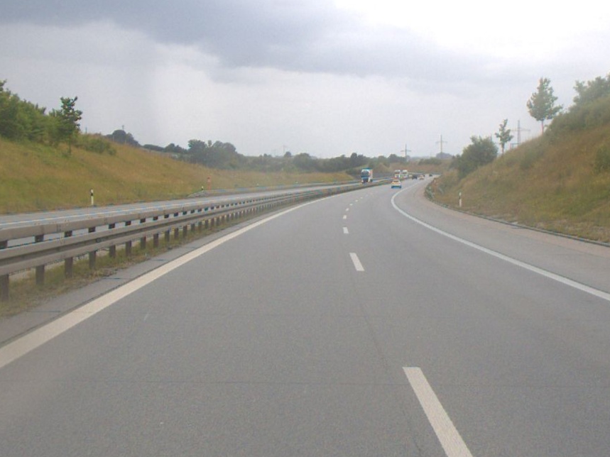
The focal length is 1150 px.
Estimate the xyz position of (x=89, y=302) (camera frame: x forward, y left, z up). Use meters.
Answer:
(14.97, 2.77, -0.90)

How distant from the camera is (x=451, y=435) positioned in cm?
721

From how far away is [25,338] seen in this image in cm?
1154

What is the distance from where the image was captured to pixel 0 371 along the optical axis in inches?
377

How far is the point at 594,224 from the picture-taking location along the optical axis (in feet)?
132

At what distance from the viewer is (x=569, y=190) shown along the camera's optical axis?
56927mm

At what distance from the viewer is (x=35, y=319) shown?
13.2 meters

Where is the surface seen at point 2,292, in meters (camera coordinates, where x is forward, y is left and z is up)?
(15.60, 4.04, -0.81)

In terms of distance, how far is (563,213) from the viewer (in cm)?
4840

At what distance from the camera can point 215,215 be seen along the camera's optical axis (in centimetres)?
4056

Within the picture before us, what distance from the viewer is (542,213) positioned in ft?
166

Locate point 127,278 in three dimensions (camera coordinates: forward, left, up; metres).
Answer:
(19.12, 2.92, -0.78)
